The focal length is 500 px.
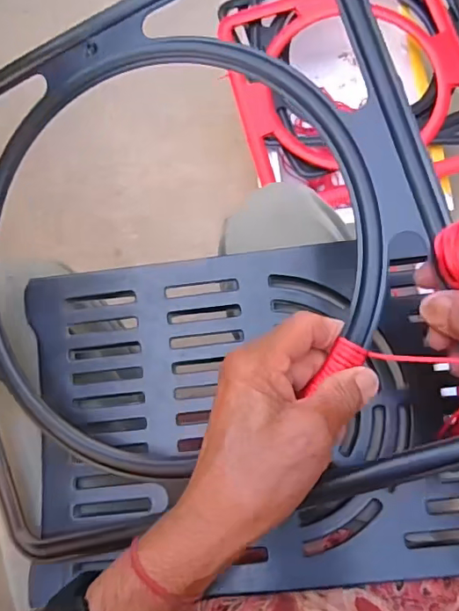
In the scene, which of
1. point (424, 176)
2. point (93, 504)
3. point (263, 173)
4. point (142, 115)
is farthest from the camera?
point (142, 115)

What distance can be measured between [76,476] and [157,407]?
0.08m

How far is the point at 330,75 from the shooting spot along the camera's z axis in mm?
934

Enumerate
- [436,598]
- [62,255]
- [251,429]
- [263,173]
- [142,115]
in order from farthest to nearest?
1. [142,115]
2. [62,255]
3. [263,173]
4. [436,598]
5. [251,429]

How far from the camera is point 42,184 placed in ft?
2.90

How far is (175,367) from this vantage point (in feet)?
1.24

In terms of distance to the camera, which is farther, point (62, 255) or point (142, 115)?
point (142, 115)

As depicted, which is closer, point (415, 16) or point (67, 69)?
point (67, 69)

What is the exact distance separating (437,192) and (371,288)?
0.06 meters

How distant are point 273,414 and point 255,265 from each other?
0.16 m

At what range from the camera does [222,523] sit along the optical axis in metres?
0.22

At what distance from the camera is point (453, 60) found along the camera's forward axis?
0.76 meters

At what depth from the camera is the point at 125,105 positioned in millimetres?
992

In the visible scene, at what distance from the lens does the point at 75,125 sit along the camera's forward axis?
3.056 feet

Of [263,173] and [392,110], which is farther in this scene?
[263,173]

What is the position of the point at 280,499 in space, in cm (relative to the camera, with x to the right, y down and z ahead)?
(2.3, 8.6, 22.0)

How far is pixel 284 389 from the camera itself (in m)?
0.24

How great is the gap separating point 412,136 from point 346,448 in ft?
0.69

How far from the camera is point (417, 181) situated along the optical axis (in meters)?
0.28

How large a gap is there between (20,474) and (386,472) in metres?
0.25

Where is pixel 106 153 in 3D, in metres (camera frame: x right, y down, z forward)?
(-0.229, -0.281, 0.947)

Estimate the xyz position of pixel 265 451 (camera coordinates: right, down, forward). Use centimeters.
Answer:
(1.6, 6.6, 22.3)

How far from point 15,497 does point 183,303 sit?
0.18 m
